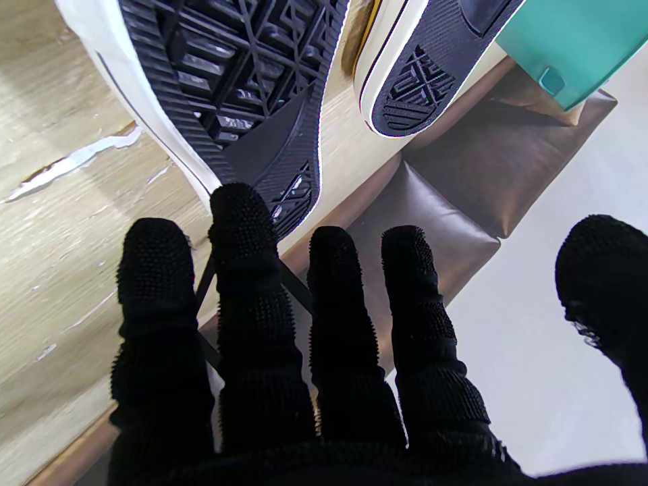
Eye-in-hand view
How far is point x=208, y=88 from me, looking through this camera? 10.7 cm
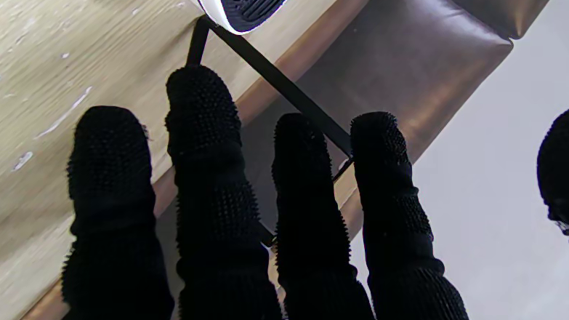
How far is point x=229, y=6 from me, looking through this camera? 18.0 cm
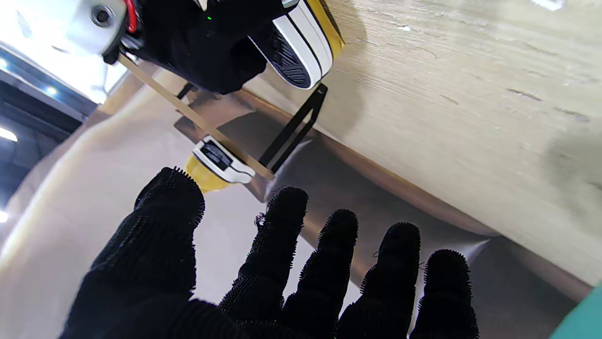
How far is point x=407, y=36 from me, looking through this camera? 20.6 cm
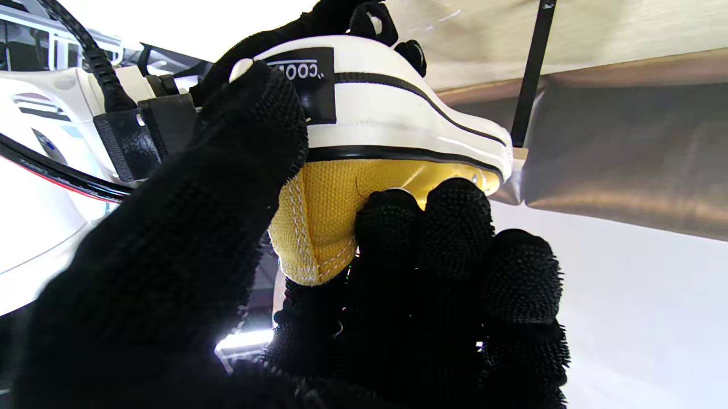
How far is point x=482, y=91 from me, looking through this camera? 62.6 cm
